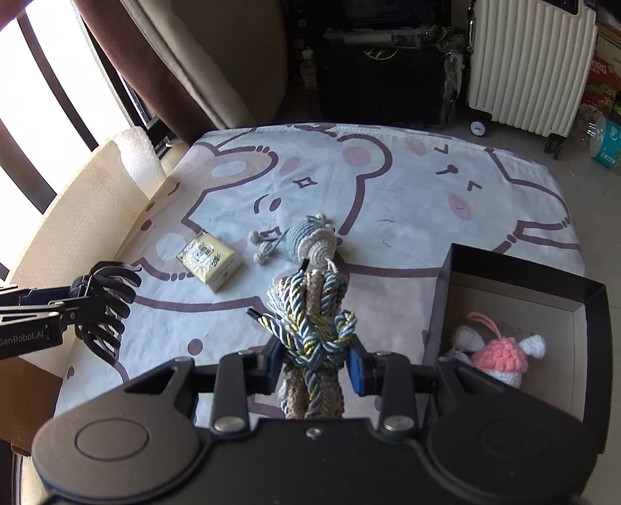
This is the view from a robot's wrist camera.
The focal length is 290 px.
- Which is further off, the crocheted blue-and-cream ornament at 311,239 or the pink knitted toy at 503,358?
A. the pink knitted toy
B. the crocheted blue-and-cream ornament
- B. the crocheted blue-and-cream ornament
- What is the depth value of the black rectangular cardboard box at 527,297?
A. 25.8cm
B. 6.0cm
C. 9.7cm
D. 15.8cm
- A. 25.8cm
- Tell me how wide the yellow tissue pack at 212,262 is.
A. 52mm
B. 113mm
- A. 52mm
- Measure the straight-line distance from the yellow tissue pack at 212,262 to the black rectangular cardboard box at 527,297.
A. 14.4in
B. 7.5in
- A. 14.4in
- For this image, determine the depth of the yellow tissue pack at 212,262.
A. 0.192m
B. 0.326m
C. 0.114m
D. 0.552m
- B. 0.326m
